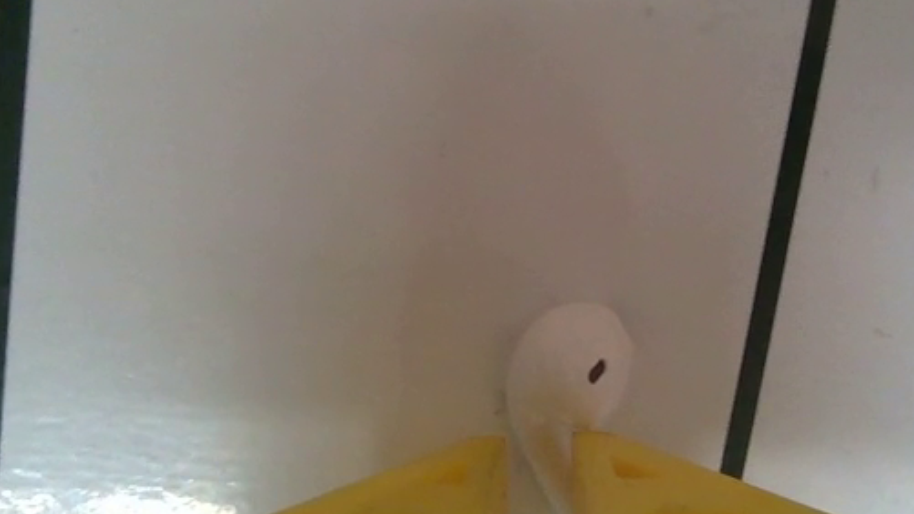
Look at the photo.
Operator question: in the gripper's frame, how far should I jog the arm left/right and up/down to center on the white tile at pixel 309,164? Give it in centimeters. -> Left 2.9 cm, then up 3.7 cm
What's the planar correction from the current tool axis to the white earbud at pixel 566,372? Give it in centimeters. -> Right 0.4 cm, then up 0.8 cm
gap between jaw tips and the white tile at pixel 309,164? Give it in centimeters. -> Roughly 4.9 cm
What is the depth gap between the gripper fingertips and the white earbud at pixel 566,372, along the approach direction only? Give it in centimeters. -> Roughly 1.0 cm
